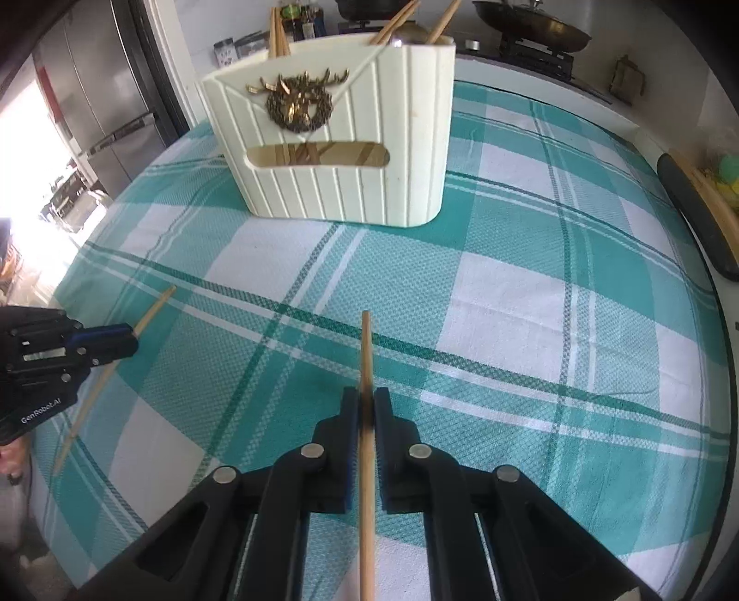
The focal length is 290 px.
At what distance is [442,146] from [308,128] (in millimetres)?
78

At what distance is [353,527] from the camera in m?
0.108

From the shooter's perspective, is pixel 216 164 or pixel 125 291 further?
pixel 216 164

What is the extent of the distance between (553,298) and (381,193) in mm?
131

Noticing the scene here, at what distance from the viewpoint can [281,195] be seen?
18.5cm

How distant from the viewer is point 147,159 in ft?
2.224

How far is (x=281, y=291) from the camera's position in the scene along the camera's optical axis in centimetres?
17.5

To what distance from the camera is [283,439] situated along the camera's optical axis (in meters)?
0.132

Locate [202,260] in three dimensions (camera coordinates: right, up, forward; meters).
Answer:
(-0.130, 0.047, 0.198)

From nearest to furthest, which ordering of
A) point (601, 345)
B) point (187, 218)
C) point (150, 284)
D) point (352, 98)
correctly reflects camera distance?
point (352, 98)
point (601, 345)
point (150, 284)
point (187, 218)

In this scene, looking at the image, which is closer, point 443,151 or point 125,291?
point 443,151

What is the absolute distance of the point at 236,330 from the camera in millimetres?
164

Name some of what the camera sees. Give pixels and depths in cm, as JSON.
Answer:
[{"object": "checked cloth", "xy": [531, 333], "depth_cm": 14.6}]

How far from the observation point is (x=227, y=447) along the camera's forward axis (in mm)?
130

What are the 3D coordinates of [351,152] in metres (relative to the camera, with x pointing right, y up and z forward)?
(-0.007, 0.096, 0.144)

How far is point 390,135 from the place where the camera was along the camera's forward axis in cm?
12.8

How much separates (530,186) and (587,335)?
0.152 m

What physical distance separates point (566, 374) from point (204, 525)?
0.176 meters
